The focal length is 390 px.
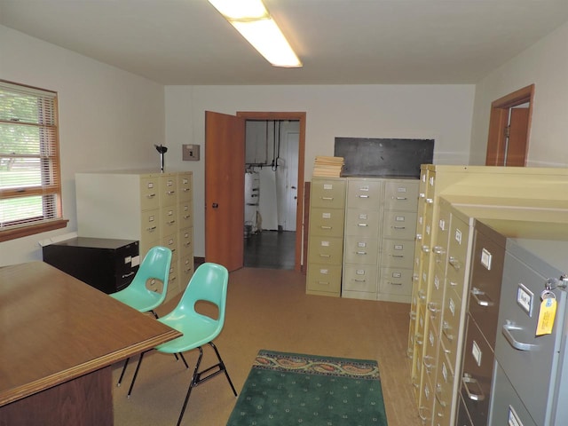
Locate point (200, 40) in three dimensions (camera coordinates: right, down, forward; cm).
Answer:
(-71, -145, 328)

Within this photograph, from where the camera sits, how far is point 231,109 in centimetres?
545

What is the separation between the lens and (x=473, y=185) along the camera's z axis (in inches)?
89.7

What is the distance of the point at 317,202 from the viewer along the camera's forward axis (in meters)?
4.51

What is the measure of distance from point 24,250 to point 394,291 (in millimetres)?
3716

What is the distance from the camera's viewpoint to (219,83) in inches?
207

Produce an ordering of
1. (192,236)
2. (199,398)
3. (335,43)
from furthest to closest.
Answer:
1. (192,236)
2. (335,43)
3. (199,398)

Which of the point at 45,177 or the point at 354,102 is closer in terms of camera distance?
the point at 45,177

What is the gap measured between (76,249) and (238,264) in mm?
2430

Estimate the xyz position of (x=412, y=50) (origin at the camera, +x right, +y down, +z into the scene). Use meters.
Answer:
(1.13, -1.43, 3.42)

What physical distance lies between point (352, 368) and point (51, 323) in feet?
7.10

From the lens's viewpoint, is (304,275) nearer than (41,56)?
No

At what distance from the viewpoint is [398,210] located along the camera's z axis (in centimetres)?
433

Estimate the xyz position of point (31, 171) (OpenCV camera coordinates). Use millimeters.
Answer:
(-2191, -358, 3375)

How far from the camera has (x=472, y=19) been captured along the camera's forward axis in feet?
8.66

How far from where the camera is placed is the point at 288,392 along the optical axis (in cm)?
269

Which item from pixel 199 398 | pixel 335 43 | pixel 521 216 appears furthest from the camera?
pixel 335 43

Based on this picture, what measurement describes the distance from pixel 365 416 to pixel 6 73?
3663 mm

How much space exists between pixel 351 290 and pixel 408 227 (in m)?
0.99

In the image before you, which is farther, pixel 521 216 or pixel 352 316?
pixel 352 316

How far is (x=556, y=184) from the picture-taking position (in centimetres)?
221

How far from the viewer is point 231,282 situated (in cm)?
502

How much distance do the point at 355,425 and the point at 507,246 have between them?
66.6 inches
